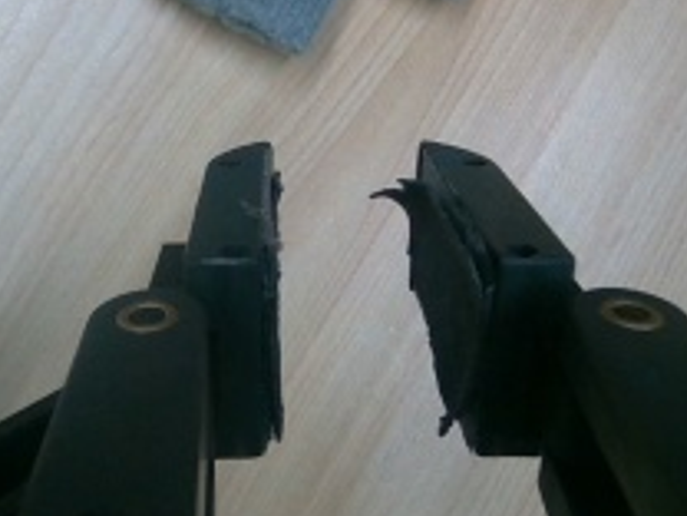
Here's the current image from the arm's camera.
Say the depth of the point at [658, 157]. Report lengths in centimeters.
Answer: I'd say 20.6 centimeters.
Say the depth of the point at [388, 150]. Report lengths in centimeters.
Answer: I'd say 19.2 centimeters.
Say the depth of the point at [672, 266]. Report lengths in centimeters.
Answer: I'd say 20.5 centimeters.
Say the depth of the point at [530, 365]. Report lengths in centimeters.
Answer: I'd say 8.3 centimeters.
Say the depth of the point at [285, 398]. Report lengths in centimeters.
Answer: I'd say 18.3 centimeters.
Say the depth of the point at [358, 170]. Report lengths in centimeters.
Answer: I'd say 19.0 centimeters.
